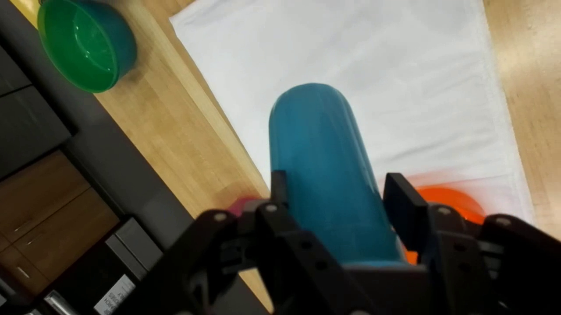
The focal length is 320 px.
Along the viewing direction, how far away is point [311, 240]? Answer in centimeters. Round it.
10 cm
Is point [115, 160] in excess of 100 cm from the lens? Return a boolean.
True
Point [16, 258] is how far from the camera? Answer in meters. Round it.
1.99 m
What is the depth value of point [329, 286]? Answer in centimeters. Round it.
8 cm
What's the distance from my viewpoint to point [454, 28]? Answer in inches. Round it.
12 in
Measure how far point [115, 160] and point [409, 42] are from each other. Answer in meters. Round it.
2.47 m
